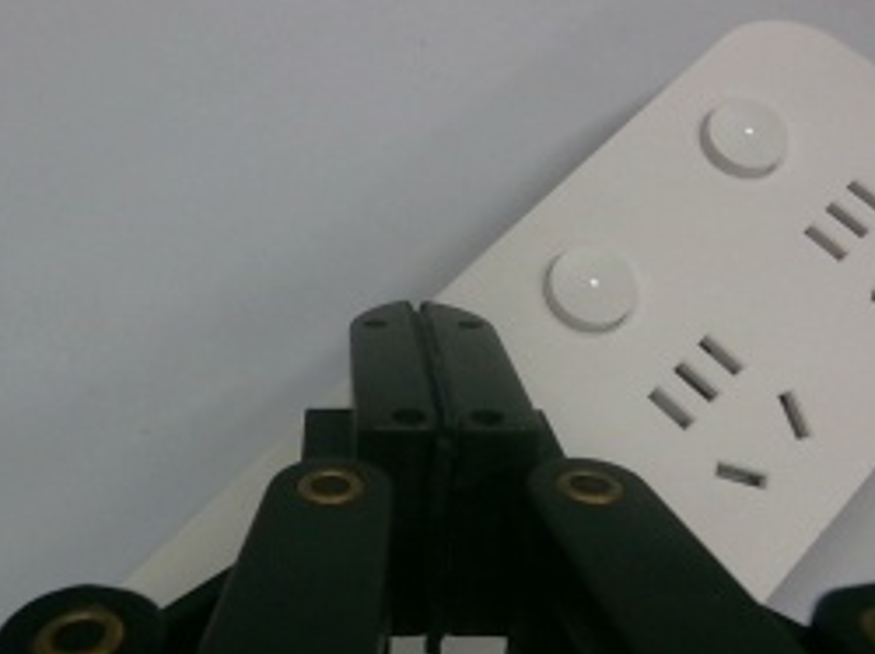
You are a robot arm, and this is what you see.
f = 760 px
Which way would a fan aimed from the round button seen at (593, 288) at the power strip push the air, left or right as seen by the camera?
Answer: right
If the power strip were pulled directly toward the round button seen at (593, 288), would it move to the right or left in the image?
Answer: left
